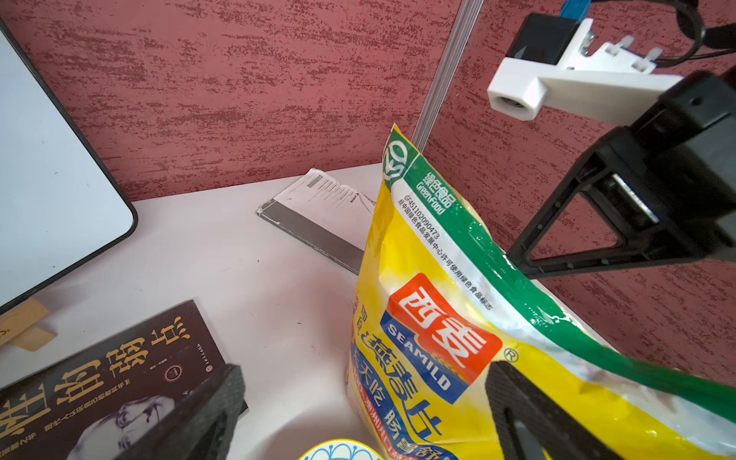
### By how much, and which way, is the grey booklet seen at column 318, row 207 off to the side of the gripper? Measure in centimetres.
Approximately 9.3 cm left.

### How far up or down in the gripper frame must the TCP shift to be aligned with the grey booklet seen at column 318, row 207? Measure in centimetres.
It's 11.0 cm down in the gripper's frame.

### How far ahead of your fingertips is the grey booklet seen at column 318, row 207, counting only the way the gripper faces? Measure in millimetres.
About 410 mm.

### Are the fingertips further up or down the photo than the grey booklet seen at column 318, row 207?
The fingertips are further down in the photo.

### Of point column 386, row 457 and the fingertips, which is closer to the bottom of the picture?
Point column 386, row 457 is nearer the bottom of the picture than the fingertips.

